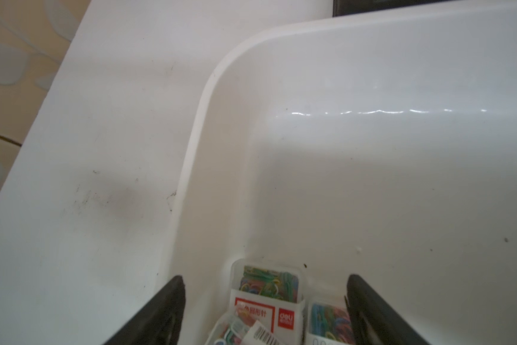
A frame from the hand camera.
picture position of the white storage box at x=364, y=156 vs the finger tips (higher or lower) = higher
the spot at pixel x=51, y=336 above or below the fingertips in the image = below
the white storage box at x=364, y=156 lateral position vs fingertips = 0.080m to the right
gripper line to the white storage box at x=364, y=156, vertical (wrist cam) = 0.029m up
